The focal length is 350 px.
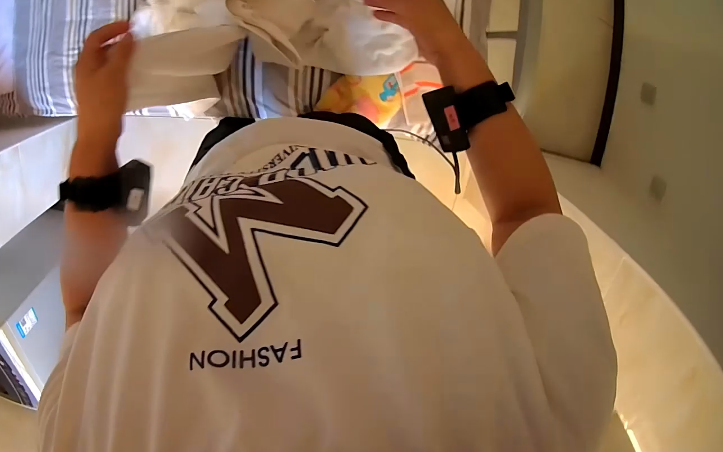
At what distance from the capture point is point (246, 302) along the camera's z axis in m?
0.191

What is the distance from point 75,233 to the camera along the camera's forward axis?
254 millimetres

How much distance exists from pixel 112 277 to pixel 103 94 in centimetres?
17.6

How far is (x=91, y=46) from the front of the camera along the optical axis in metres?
0.218

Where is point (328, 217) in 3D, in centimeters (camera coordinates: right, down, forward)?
(-2.1, -0.6, 22.1)

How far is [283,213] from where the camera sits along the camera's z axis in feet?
0.728

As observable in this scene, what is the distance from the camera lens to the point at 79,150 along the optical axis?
9.53 inches

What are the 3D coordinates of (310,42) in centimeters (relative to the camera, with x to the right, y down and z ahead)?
(-9.7, -39.4, 66.1)

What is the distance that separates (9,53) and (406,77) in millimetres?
1105

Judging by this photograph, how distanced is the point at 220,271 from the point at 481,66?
326 mm

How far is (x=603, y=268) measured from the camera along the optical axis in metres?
0.557

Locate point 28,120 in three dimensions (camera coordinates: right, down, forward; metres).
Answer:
(-0.959, -0.303, 0.614)

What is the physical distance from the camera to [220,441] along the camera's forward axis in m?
0.137

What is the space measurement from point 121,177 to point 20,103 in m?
0.830

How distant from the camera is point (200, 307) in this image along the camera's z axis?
0.608ft

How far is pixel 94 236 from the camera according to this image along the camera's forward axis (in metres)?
0.268

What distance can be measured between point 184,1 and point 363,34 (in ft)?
1.322

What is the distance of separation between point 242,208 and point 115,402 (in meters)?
0.156
